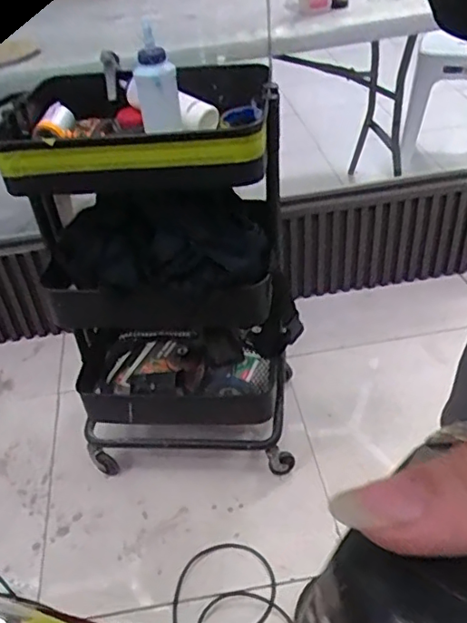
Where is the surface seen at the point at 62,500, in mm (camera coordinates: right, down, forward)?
(-380, 418, 1274)

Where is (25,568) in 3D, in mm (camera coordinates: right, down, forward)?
(-429, 530, 1179)

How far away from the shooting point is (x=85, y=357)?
126.1cm

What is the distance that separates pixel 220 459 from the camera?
132.0 cm

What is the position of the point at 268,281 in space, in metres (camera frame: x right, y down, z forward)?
(0.062, -0.052, 1.025)

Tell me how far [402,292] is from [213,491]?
2.794 ft

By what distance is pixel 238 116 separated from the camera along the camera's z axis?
3.335ft

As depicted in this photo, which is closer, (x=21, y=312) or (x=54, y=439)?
(x=54, y=439)

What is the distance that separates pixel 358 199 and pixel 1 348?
3.565ft

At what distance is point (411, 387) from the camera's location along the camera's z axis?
1.478m

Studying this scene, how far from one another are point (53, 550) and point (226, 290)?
0.678 meters

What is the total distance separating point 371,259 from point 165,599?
41.87 inches

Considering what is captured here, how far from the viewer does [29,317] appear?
164.5cm

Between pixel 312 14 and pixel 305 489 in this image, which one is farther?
pixel 312 14

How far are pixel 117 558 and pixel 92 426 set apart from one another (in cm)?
28.7

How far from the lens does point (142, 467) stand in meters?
1.331

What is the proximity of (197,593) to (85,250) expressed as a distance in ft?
2.215

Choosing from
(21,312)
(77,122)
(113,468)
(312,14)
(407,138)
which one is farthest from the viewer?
(407,138)

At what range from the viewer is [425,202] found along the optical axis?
163.4cm

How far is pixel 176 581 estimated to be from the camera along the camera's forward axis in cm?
112.2

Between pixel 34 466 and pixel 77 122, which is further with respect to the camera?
pixel 34 466

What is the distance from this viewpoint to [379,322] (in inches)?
65.24

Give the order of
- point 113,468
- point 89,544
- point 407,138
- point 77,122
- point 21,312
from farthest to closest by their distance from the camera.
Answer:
point 407,138
point 21,312
point 113,468
point 89,544
point 77,122
